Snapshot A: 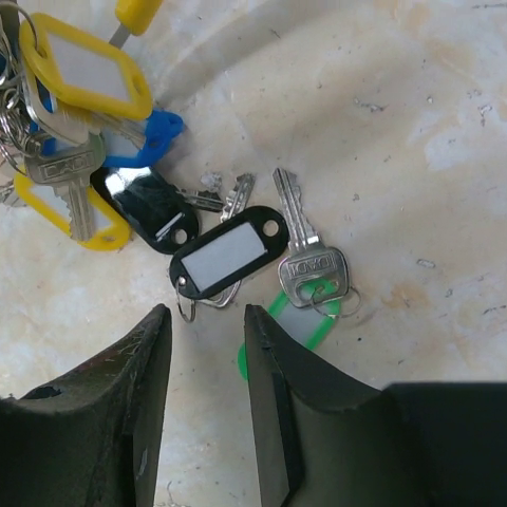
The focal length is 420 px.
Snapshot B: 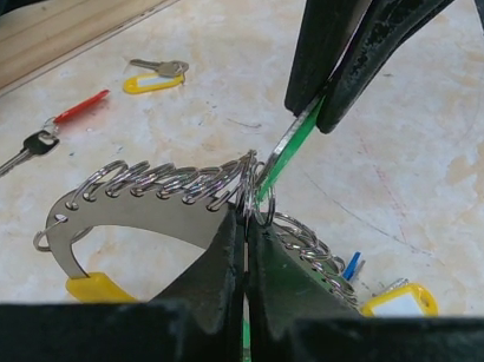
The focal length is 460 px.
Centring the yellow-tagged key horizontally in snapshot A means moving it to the right.
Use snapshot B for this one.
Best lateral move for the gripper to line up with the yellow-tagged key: left.
